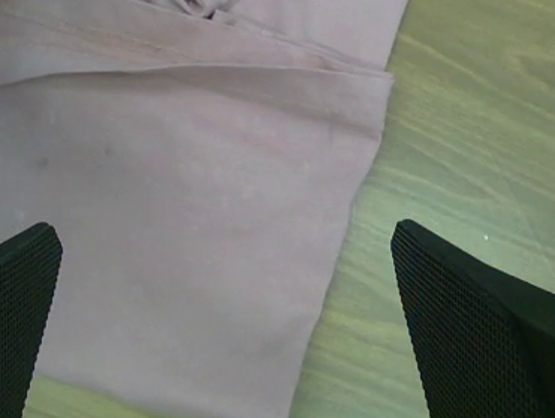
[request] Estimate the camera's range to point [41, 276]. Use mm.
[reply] 138mm.
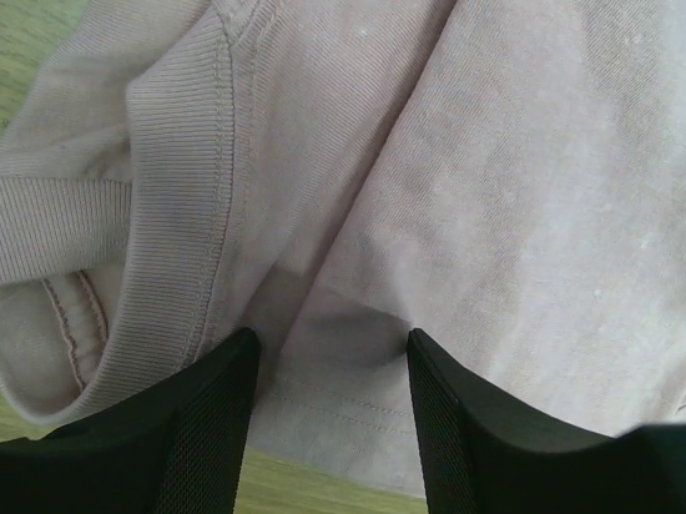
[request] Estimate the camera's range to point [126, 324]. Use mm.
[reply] 122mm.
